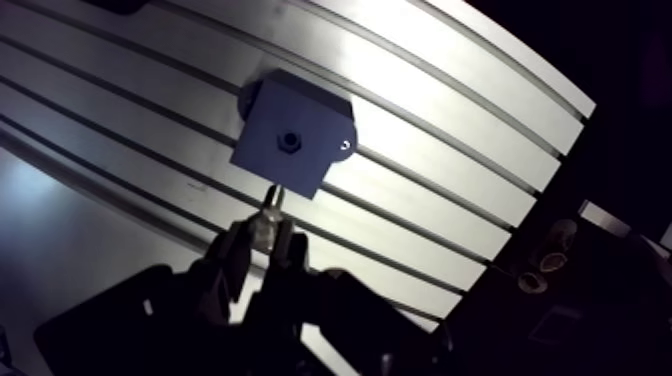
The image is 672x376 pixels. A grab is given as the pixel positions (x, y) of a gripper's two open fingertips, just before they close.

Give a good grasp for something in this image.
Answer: [[246, 107], [342, 153]]

